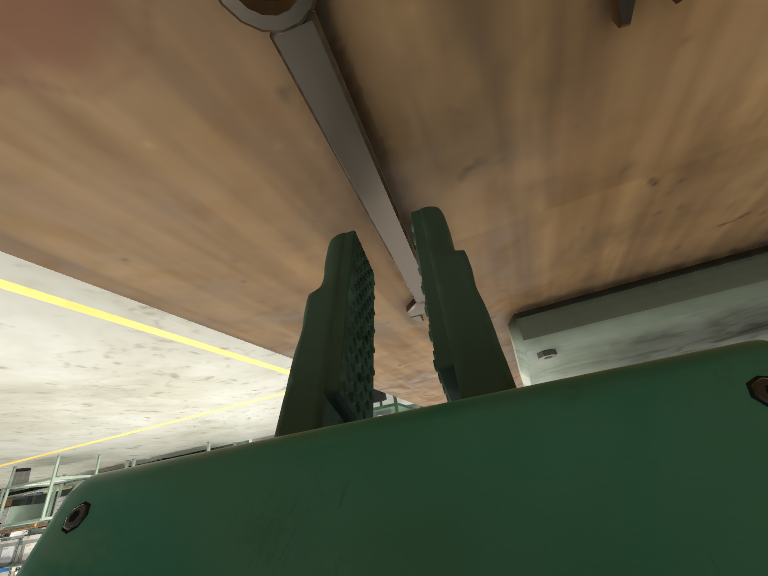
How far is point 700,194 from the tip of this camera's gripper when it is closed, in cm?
14.6

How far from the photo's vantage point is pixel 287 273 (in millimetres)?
169

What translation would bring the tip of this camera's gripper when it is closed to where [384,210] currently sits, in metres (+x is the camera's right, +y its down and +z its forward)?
(-0.002, -0.004, -0.013)

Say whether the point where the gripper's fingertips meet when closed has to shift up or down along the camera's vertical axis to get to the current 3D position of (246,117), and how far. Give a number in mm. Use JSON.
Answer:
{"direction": "up", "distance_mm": 22}

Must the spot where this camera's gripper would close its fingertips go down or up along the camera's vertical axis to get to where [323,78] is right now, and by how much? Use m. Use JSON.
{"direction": "up", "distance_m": 0.026}

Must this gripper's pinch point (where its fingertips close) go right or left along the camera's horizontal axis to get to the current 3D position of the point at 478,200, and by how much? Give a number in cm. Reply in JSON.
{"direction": "right", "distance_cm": 3.6}

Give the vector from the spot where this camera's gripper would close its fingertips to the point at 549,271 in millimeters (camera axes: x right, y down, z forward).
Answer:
(97, 16, 64)

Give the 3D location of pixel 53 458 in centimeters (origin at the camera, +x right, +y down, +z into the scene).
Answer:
(-507.9, 262.0, 535.2)

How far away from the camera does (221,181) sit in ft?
0.376

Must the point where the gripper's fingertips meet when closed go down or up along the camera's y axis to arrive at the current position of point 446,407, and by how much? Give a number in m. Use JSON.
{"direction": "down", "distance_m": 0.042}

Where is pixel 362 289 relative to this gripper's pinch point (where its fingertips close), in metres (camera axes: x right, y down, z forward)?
(-0.010, 0.026, -0.029)

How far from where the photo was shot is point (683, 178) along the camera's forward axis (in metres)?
0.149

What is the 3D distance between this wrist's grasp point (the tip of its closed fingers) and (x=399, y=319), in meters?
0.107

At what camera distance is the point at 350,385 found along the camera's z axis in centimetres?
8.1

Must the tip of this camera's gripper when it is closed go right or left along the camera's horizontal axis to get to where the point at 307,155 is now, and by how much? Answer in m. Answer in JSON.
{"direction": "left", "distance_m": 0.027}

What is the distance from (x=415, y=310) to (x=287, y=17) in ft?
0.538

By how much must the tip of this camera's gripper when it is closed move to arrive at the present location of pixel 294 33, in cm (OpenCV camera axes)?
(-2.2, -3.0, -6.8)

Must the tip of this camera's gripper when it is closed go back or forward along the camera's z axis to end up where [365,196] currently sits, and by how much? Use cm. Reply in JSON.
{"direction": "back", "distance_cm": 2.1}
